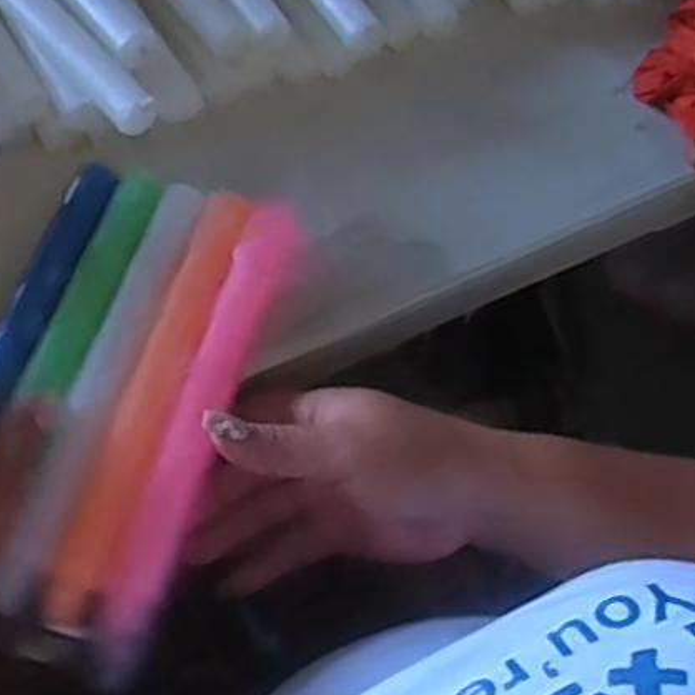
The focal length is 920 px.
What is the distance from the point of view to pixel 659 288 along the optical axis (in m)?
0.755

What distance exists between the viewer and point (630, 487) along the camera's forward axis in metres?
0.379

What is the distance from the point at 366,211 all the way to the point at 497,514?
0.194 metres

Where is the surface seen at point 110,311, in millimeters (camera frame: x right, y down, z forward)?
(-109, -17, 420)

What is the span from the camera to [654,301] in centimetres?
77.4

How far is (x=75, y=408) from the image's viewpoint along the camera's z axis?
395mm

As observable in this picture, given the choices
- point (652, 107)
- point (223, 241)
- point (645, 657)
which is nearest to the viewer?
point (645, 657)

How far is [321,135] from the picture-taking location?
51.1cm

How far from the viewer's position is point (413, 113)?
1.719ft

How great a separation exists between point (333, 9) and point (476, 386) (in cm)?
56.5

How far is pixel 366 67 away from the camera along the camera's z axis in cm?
52.0

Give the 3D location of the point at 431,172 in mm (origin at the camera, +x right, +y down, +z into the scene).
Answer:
(47, -99, 517)

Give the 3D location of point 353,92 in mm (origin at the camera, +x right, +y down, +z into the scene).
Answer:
(3, -145, 518)

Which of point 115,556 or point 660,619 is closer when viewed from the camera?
point 660,619

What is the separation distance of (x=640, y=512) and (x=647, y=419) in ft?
2.339

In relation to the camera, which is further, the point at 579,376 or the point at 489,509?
the point at 579,376

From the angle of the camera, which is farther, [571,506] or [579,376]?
[579,376]

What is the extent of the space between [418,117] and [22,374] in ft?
0.867

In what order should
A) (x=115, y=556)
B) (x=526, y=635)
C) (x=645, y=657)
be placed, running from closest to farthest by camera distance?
(x=645, y=657) → (x=526, y=635) → (x=115, y=556)

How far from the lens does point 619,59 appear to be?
0.537m

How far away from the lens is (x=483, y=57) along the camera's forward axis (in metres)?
0.534

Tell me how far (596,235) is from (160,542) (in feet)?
0.940

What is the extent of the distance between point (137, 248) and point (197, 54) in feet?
0.420
